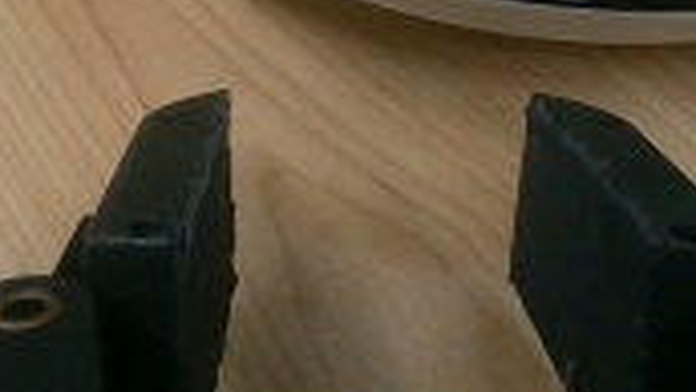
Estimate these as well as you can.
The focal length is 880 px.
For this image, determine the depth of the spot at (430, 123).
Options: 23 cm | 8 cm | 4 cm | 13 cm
13 cm
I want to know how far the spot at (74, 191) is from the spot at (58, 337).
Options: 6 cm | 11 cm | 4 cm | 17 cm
6 cm
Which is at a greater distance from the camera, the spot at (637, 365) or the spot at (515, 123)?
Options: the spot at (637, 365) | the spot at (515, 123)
the spot at (515, 123)
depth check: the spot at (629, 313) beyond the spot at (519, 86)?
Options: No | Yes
No
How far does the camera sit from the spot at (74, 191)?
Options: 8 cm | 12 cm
12 cm
